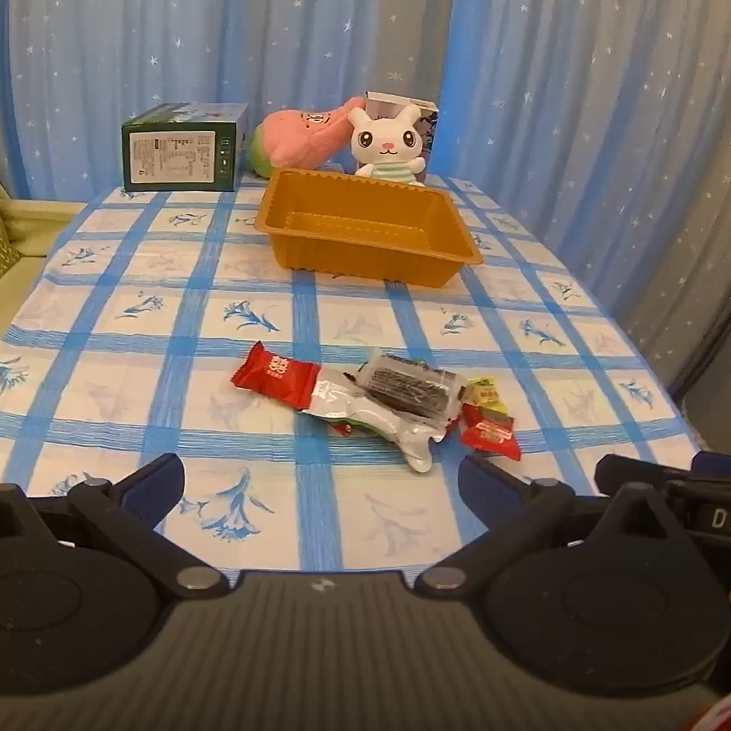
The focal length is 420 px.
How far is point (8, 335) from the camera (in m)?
0.363
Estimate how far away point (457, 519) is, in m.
0.292
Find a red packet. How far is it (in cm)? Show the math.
Pixel: (276, 375)
Edge pixels: (243, 362), (313, 389)
Size in pixels = √((313 − 243)² + (389 − 362)²) = 75 px
Physical size ≈ 6.4 cm
Depth = focal length × physical size / size in pixels = 420 × 6.4 / 75 = 35.8 cm
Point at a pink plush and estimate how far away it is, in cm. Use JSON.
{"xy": [305, 134], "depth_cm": 70.8}
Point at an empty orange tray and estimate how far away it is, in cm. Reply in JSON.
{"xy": [366, 261], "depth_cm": 50.0}
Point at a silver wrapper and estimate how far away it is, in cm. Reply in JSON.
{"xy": [392, 428], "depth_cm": 32.5}
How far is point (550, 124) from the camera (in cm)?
80.4
